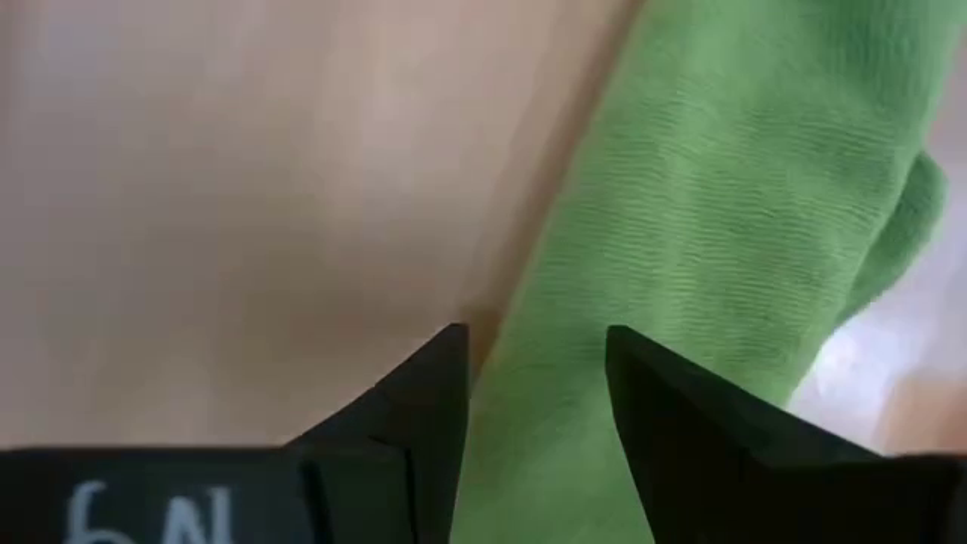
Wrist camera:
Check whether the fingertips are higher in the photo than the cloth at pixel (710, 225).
No.
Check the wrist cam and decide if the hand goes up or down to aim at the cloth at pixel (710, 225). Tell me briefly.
It's up.
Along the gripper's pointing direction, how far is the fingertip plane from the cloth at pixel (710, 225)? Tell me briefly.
About 0.025 m.
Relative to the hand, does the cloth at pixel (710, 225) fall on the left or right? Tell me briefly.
Pretty sure it's right.
